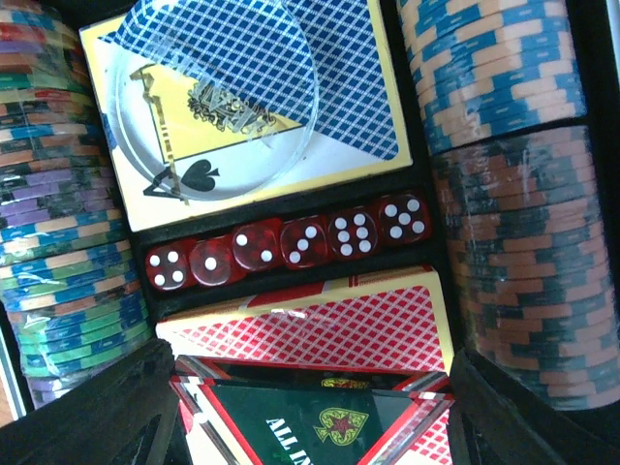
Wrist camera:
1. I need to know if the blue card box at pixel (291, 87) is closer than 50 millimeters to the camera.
No
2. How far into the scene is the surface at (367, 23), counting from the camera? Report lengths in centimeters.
10.4 centimeters
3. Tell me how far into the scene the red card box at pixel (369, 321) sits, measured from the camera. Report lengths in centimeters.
11.3 centimeters
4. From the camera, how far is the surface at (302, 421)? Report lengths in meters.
0.092 meters
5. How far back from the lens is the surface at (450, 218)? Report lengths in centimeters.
10.4 centimeters
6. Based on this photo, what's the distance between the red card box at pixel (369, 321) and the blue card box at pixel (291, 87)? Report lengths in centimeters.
7.1 centimeters
